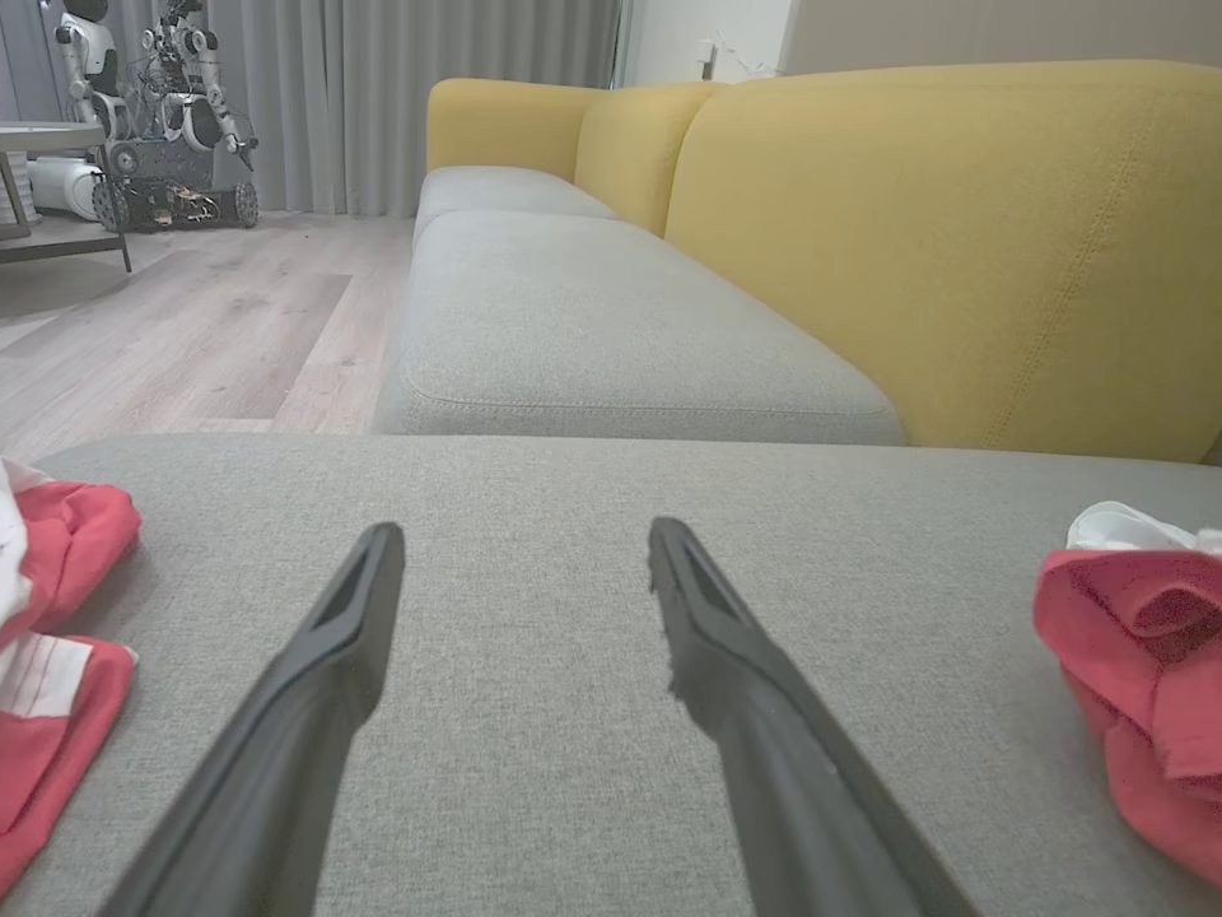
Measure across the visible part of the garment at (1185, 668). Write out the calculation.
True span ≈ 9.7 cm
Edges: (1185, 549), (1185, 865)
Span in the image = 865 − 549 = 316 px
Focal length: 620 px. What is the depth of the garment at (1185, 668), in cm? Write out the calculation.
Depth = focal length × true span / span in the image = 620 × 9.7 / 316 = 19.0 cm
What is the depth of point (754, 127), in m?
1.10
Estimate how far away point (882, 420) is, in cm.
65.4
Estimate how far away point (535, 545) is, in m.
0.32
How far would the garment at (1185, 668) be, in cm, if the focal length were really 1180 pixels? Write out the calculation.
Depth = focal length × true span / span in the image = 1180 × 9.7 / 316 = 36.2 cm
